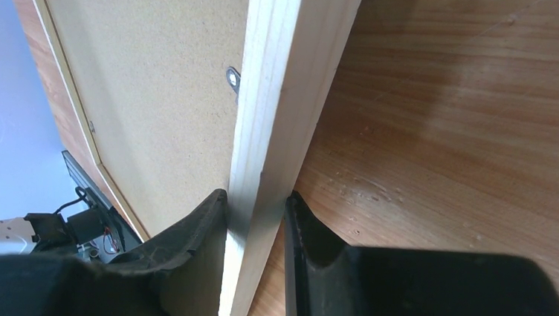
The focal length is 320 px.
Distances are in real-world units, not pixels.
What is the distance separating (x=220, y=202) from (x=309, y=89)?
5.7cm

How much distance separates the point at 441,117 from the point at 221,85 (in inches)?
4.26

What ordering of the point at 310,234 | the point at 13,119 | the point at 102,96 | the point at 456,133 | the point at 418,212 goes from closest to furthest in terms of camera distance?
the point at 310,234, the point at 456,133, the point at 418,212, the point at 102,96, the point at 13,119

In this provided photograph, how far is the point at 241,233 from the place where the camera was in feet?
0.451

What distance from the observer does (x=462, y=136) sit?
0.112 meters

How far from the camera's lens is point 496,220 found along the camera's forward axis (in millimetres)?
113

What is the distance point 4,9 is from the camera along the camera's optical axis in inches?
25.33

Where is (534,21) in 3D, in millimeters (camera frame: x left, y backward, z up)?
(-69, -89, 37)

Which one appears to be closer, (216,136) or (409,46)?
(409,46)

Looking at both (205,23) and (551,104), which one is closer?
(551,104)

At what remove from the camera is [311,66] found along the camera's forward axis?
0.093 meters

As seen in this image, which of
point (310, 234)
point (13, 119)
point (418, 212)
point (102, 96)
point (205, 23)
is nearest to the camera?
point (310, 234)

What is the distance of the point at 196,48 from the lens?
173 millimetres

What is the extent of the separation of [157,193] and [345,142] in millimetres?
238

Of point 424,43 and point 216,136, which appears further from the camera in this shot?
point 216,136

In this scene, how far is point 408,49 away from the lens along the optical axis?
114 millimetres

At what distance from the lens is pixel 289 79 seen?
0.297ft

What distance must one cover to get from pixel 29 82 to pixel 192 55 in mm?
771

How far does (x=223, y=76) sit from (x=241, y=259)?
9.4 cm

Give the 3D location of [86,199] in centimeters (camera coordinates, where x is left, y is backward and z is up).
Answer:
(44.1, -70.3, -9.4)

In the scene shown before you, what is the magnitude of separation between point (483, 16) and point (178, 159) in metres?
0.213

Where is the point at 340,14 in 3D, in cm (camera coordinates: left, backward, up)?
(-1.7, -8.8, 3.9)

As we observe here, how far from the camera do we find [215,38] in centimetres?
15.9
